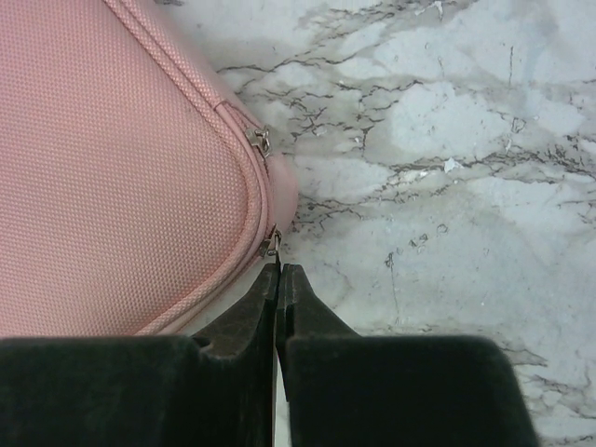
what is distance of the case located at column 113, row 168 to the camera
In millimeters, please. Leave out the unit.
129
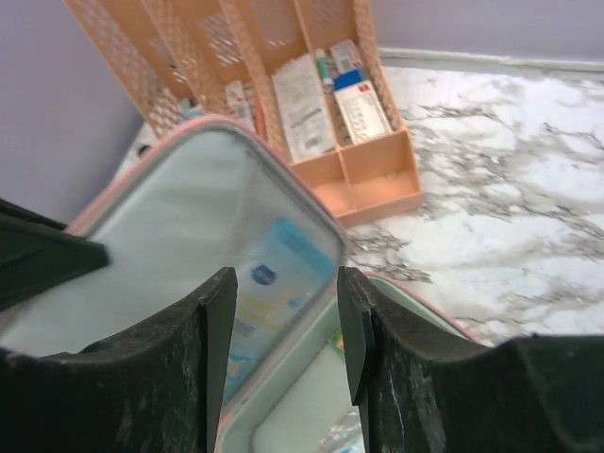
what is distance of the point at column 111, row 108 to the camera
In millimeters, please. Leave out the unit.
650
